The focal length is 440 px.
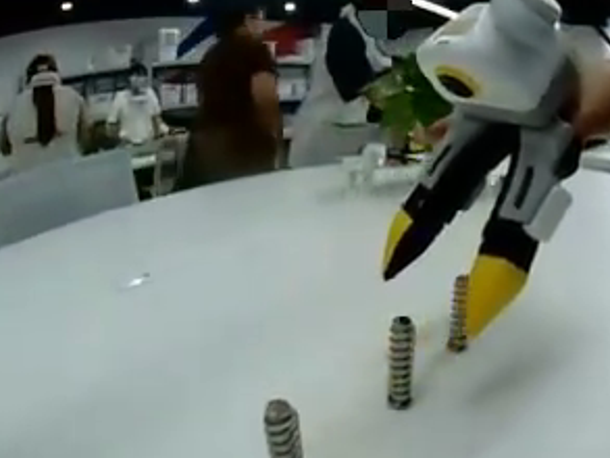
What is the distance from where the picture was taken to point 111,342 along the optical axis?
1.215 ft

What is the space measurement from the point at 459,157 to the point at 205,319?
0.854 ft

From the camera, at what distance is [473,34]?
20.6cm

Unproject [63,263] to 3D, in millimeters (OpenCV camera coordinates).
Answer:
(-410, 32, 661)

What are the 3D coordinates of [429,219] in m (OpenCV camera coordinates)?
(0.084, -0.007, 0.290)

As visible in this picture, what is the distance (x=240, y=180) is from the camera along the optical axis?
1.29 metres

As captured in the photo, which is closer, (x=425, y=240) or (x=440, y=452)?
(x=440, y=452)

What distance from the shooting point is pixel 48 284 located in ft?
1.83

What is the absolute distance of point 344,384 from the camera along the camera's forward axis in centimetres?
27.8

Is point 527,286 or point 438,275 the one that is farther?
point 438,275

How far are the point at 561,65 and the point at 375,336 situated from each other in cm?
24.0

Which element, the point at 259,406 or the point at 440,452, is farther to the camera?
the point at 259,406

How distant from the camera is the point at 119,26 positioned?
4105 mm

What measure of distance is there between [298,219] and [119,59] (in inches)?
173.50

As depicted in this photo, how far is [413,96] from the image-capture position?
828 millimetres

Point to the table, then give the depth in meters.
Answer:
(78, 373), 0.321 meters

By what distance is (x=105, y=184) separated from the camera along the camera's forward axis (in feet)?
3.70

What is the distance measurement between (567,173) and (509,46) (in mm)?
79
